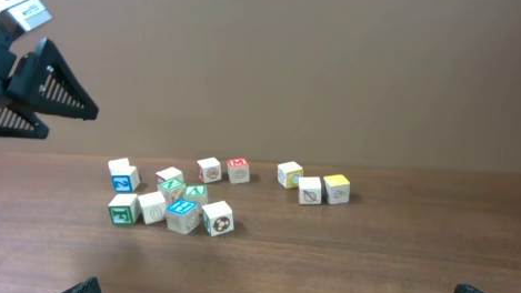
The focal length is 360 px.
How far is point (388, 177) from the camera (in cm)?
58.3
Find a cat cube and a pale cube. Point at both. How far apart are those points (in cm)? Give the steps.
Cat cube: pixel (124, 212), depth ≈ 46.5 cm
Pale cube: pixel (151, 201), depth ≈ 46.7 cm
Difference across the image ≈ 3.7 cm
Depth difference = 46.7 - 46.5 = 0.2 cm
Distance = √(difference across the image² + depth difference²) = √(3.7² + 0.2²) = 3.7 cm
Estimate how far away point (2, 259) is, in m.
0.41
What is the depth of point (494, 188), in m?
0.55
